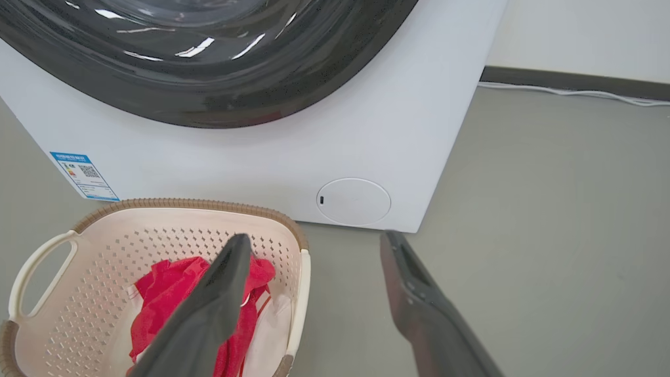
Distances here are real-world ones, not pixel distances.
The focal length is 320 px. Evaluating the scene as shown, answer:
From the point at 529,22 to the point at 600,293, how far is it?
57.4cm

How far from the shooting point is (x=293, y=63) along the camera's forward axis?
31.2 centimetres

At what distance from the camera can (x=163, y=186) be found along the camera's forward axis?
0.51 meters

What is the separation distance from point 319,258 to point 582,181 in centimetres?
51.7

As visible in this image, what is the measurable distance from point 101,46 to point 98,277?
289 mm

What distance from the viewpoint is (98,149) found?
0.46 meters

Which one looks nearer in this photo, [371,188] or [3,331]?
[3,331]

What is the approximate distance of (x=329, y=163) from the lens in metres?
0.44

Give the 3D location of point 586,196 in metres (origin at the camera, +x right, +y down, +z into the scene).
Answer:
(0.455, 0.015, 0.610)

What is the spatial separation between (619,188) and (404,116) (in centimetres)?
51.9

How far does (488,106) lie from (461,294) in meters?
0.48

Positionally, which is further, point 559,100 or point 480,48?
point 559,100

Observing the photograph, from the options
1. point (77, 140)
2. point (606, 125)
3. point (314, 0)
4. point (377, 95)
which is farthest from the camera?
point (606, 125)

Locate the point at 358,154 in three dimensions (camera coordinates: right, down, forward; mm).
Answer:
(31, -45, 424)

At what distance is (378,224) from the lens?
54.3cm

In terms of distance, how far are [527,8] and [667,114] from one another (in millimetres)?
423

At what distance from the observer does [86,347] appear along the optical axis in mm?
377

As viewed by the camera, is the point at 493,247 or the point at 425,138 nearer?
the point at 425,138

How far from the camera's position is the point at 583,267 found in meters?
0.52

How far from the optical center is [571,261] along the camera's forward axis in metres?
0.53

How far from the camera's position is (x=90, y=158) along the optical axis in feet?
1.57

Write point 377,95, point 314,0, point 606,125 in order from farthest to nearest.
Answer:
point 606,125 → point 377,95 → point 314,0

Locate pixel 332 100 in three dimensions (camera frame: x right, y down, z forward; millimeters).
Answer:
(-3, -98, 362)
